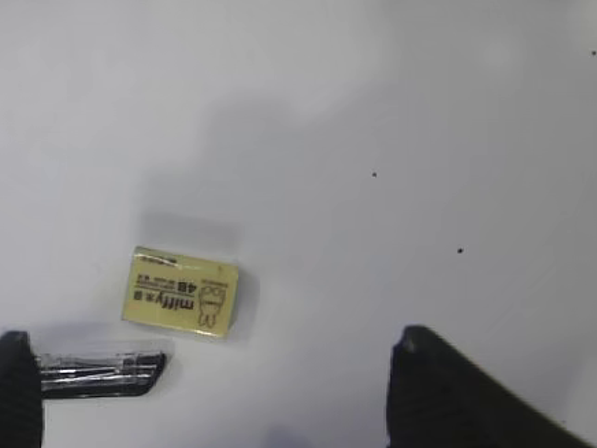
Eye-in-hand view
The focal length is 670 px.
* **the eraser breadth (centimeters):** 2.2
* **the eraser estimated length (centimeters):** 3.3
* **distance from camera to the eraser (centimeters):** 19.9
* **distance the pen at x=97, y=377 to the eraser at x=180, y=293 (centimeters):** 3.5
